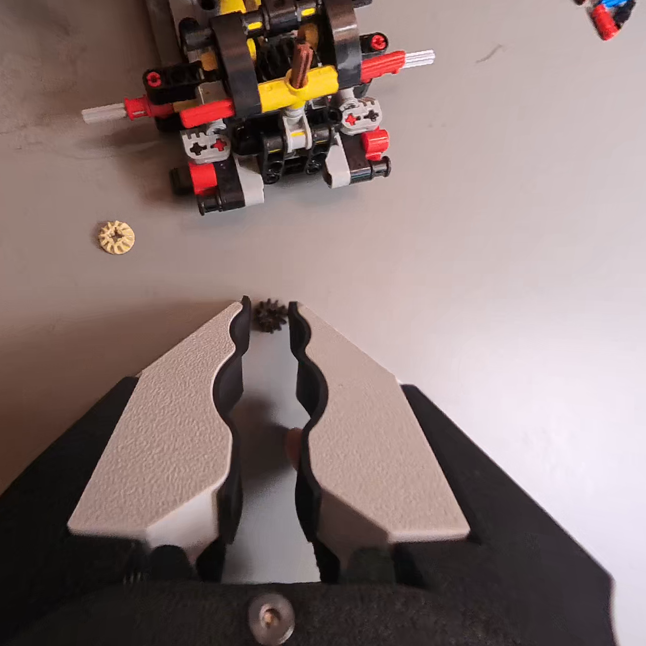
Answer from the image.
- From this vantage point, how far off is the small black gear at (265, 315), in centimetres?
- It's 15.3 centimetres away.
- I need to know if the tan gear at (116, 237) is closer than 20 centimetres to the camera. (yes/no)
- yes
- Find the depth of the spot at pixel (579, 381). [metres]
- It's 0.183 metres away.
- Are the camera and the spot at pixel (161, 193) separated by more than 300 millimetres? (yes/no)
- no
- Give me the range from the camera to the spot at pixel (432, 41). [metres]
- Approximately 0.189 metres.
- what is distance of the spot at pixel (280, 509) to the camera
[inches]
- Close to 5.8 inches.
